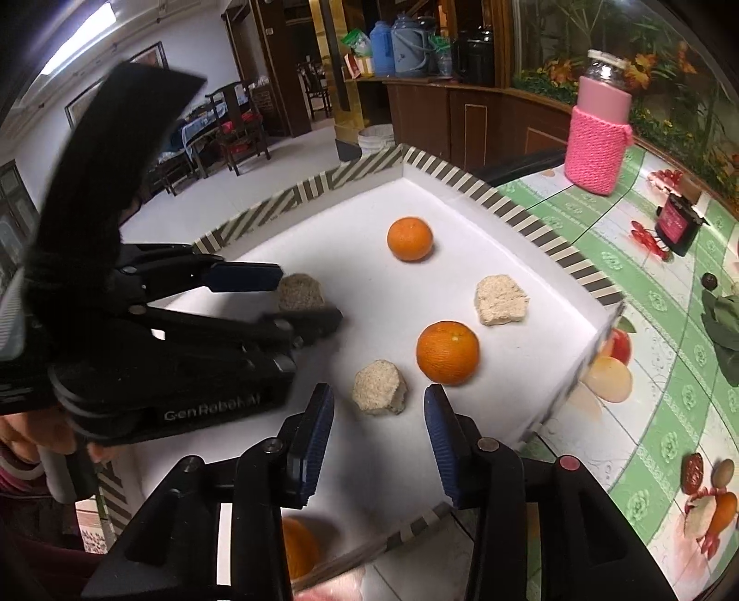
Which object lies further away from the lens, pixel column 247, row 400 or the pale crumbly hexagonal cake at pixel column 380, row 387?
the pale crumbly hexagonal cake at pixel column 380, row 387
Determine whether pixel column 199, row 343 is located at a distance greater than 70 mm from the camera. (Y/N)
Y
What's the additional depth of the round orange at pixel column 447, row 352 compared with pixel column 283, row 463?
57 mm
